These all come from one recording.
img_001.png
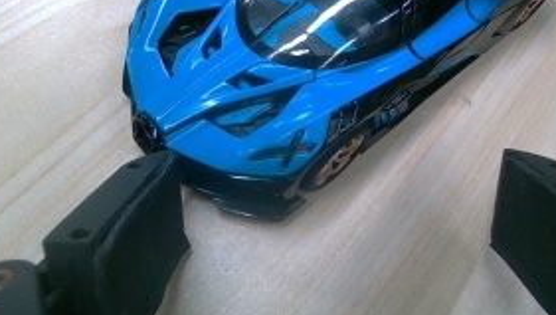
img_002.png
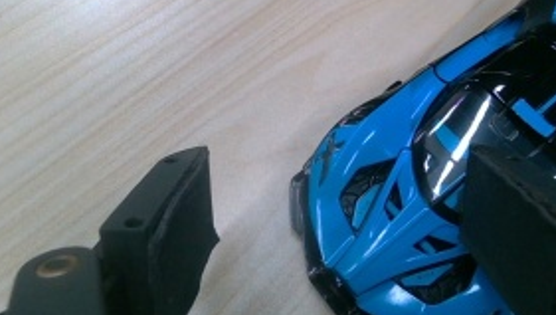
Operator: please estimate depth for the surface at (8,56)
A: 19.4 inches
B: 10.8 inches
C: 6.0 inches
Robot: C: 6.0 inches
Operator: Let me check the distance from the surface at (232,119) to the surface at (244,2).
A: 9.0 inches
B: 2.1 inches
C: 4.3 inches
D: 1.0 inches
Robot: B: 2.1 inches
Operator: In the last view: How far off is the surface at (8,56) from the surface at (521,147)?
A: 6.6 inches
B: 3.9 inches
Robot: A: 6.6 inches
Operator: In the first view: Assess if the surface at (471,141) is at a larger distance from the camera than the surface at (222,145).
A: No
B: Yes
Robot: B: Yes
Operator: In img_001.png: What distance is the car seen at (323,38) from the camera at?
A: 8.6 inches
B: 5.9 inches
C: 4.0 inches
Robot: C: 4.0 inches
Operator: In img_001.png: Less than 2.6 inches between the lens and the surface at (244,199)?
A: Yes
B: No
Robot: B: No
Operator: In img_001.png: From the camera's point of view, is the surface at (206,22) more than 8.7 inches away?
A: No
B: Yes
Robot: A: No
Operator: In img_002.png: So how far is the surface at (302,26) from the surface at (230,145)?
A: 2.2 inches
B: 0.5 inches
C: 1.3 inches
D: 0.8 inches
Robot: A: 2.2 inches
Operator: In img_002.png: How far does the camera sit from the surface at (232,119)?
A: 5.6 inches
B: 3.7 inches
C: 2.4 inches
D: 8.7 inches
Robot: A: 5.6 inches
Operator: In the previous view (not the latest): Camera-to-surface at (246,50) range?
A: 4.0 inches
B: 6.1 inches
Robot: A: 4.0 inches
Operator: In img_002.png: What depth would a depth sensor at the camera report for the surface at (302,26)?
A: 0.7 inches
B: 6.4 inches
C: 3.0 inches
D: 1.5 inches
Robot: B: 6.4 inches
